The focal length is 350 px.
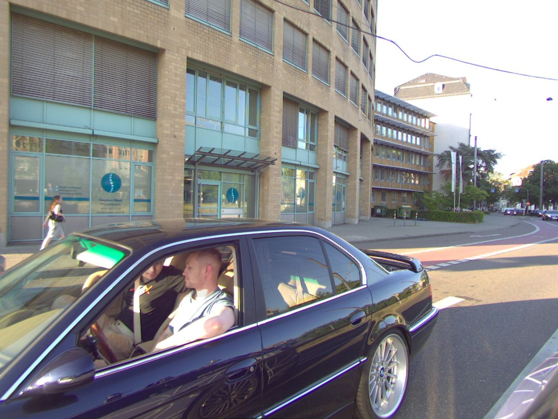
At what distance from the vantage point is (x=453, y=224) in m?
30.3

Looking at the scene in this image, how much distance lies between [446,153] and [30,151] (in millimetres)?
57344

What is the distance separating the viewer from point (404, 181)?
179 ft

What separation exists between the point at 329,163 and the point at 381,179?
30921mm

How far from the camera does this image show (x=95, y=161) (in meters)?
11.7

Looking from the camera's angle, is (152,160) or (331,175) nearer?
(152,160)

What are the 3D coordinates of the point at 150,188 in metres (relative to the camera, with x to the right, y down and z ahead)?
(-4.93, -0.77, 12.96)

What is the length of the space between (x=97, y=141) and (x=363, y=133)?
22.7 meters

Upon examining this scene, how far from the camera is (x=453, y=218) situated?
116ft

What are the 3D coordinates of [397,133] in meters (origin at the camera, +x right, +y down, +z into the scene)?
(17.64, -10.88, 52.92)

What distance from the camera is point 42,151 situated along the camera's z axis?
42.9ft

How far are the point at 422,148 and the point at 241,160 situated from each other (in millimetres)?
46531

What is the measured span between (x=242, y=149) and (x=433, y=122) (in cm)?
5543

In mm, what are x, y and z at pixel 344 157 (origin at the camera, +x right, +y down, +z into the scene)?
(4711, -3623, 25255)

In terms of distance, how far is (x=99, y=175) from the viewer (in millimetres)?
11815

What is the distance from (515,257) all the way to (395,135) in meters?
46.5

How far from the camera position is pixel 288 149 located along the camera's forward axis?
741 inches

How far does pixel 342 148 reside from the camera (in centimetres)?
2517

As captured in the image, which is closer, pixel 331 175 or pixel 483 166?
pixel 331 175

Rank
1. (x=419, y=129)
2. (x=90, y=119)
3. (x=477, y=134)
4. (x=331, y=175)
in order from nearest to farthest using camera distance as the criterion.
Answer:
(x=90, y=119) < (x=331, y=175) < (x=477, y=134) < (x=419, y=129)

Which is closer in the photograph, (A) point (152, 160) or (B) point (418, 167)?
(A) point (152, 160)

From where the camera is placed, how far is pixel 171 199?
12.8 m

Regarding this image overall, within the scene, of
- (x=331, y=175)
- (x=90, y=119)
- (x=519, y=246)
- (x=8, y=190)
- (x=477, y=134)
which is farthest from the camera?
(x=477, y=134)
